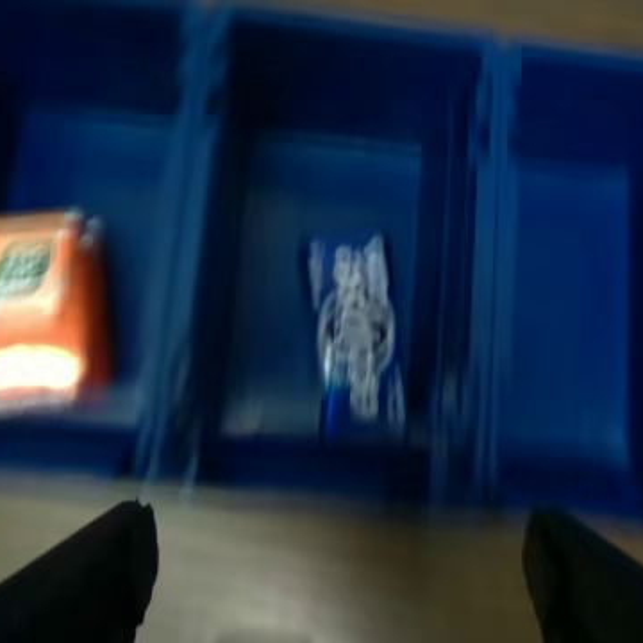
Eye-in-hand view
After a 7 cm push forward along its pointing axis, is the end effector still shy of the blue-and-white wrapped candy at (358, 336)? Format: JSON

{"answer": true}

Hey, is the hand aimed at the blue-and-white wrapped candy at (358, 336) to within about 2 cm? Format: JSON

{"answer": false}

